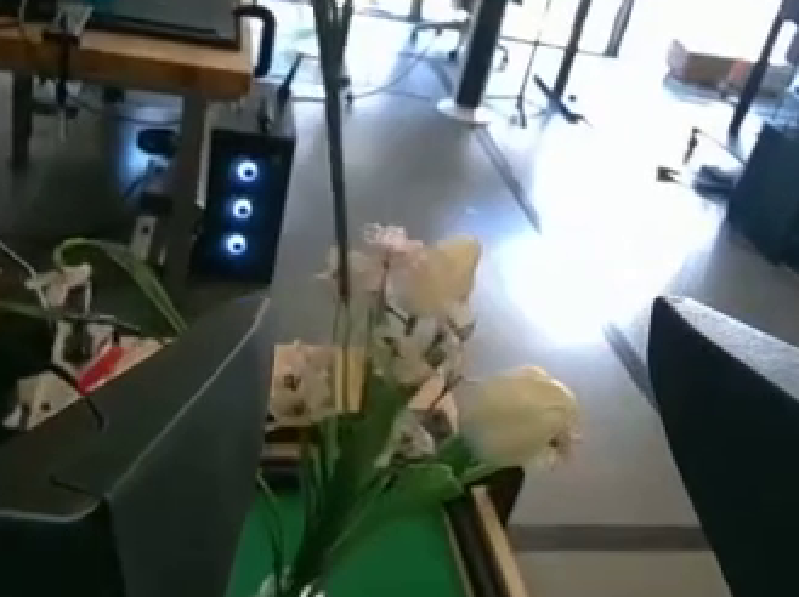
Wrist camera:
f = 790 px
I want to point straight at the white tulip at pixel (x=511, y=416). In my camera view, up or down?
down

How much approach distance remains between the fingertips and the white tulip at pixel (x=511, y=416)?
about 5.7 in

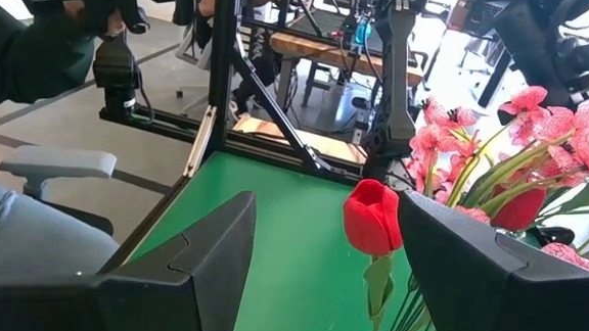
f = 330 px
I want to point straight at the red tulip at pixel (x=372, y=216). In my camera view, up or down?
down

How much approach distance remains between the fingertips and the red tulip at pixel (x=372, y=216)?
about 1.9 in

